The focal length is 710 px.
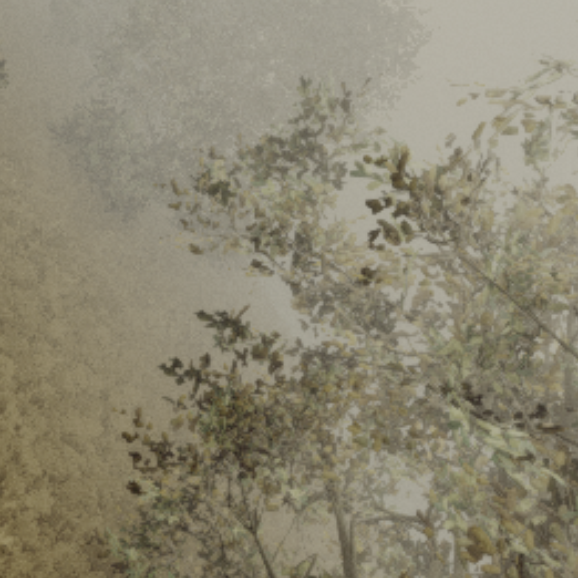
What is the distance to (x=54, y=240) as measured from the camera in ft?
65.7

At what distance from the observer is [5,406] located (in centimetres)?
1292

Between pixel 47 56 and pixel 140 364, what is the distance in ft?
77.2

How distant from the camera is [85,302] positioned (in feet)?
65.2

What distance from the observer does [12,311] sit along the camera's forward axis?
15439 mm

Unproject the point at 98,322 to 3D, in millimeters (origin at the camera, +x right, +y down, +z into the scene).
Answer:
(-5428, 936, 19292)

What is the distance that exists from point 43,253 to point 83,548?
9.08 metres

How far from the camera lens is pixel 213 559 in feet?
38.2

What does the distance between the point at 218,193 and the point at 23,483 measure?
255 inches

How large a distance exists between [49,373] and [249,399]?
828 cm

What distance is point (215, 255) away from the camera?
30.9 metres

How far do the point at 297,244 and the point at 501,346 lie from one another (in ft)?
13.7

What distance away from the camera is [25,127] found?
24.5m

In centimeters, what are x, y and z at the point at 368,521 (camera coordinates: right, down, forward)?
(119, 391, 1257)

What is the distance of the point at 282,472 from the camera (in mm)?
8610

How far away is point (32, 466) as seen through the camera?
11.8 metres

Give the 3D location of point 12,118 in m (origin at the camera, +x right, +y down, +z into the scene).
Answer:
(-9.98, -6.16, 23.91)
